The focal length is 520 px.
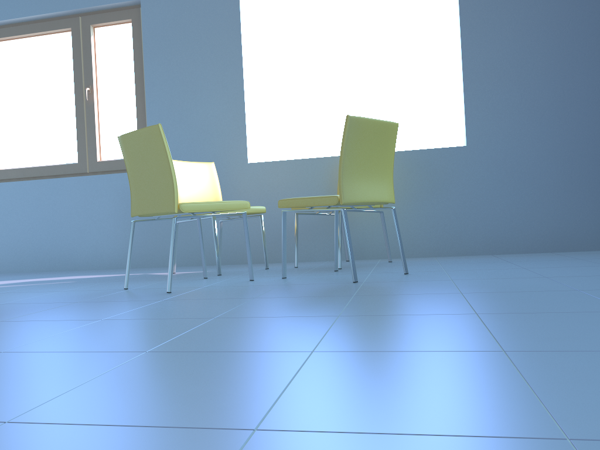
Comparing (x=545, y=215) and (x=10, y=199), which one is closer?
(x=545, y=215)

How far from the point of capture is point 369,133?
88.2 inches

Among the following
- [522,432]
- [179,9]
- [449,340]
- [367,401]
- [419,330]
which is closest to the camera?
[522,432]

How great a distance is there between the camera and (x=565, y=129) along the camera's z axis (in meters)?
3.24

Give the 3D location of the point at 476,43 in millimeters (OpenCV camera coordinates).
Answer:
(1137, -1171, 3344)

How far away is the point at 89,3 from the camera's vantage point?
3.91 meters

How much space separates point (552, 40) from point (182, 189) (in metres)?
2.48

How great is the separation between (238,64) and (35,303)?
226 cm

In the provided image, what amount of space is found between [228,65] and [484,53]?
68.0 inches

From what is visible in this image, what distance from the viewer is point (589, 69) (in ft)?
10.5

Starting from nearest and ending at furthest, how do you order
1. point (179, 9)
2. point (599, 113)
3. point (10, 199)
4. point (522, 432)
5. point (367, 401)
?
point (522, 432) → point (367, 401) → point (599, 113) → point (179, 9) → point (10, 199)

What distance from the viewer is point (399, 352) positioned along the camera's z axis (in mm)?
973

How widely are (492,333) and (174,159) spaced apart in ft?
10.1

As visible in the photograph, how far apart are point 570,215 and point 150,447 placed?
128 inches

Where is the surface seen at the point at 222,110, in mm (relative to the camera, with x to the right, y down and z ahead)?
(-553, -815, 3699)

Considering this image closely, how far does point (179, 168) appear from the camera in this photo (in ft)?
10.5

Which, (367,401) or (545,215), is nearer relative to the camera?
(367,401)

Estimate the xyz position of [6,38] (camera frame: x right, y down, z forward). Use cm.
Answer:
(-234, -148, 414)

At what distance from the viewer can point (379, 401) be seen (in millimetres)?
712

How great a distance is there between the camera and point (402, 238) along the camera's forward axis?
3.45 m

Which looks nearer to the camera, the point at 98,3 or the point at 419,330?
the point at 419,330

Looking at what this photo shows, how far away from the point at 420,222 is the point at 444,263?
0.61 m

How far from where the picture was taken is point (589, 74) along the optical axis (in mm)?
3209
